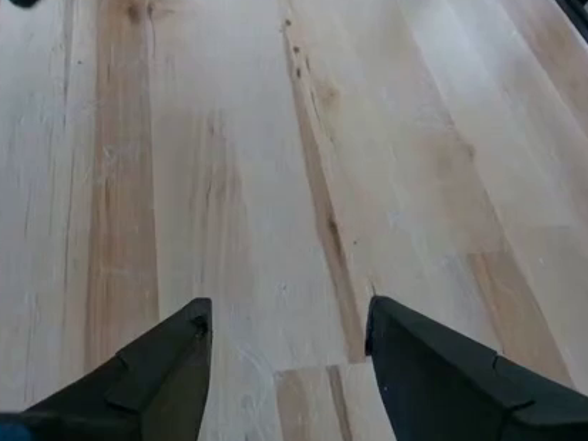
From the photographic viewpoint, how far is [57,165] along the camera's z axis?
216 millimetres

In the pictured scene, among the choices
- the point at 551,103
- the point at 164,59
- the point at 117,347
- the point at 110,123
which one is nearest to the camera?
the point at 117,347

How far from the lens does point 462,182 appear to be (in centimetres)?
26.3

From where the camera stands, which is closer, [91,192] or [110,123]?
[91,192]

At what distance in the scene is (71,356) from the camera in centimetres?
17.1

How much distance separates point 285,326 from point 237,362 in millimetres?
26

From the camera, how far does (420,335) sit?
3.32 inches

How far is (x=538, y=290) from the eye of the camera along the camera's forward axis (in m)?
0.23

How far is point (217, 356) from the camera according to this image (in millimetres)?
184

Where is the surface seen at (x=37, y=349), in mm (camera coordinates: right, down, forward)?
(-100, 50, 170)

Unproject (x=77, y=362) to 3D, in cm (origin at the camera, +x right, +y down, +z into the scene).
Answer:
(-8.4, 5.5, 17.1)

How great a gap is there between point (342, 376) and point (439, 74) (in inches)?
8.35

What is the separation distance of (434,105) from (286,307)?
16.7 centimetres

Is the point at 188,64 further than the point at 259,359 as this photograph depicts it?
Yes

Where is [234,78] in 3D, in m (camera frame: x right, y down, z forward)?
(-0.035, -0.083, 0.272)

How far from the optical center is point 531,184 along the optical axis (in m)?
0.27

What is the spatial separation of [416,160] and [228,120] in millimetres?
107

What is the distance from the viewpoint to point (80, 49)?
0.26m

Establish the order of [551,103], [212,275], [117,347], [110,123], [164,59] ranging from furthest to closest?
[551,103] > [164,59] > [110,123] > [212,275] > [117,347]

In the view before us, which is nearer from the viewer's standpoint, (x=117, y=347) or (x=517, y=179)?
(x=117, y=347)

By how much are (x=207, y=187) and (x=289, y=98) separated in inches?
3.18

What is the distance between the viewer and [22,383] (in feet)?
0.53
